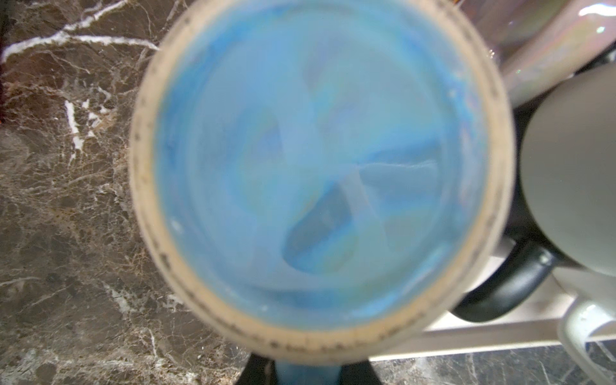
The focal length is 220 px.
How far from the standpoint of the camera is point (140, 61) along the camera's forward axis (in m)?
0.171

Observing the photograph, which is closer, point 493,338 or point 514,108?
point 514,108

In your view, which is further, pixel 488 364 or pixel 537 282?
pixel 488 364

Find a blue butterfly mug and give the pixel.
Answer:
(313, 166)

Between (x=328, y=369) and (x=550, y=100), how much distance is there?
11.2cm

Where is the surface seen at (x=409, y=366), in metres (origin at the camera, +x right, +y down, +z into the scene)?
(0.074, 0.114, 0.151)

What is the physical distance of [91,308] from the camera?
16.5 cm

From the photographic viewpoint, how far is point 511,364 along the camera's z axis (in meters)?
0.149

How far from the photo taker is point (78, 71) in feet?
0.569

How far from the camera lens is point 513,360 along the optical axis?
0.488 feet

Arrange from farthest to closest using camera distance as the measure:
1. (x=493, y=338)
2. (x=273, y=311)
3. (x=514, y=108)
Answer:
(x=493, y=338) > (x=514, y=108) > (x=273, y=311)

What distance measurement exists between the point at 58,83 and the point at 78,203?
9.3 cm

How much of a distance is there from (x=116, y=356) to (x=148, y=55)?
21.9 cm

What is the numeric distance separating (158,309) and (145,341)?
24 millimetres

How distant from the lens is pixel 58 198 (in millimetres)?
170

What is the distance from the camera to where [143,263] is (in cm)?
16.4

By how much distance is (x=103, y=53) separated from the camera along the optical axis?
17.3 cm

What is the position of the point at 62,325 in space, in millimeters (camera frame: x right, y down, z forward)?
(-188, 95, 166)
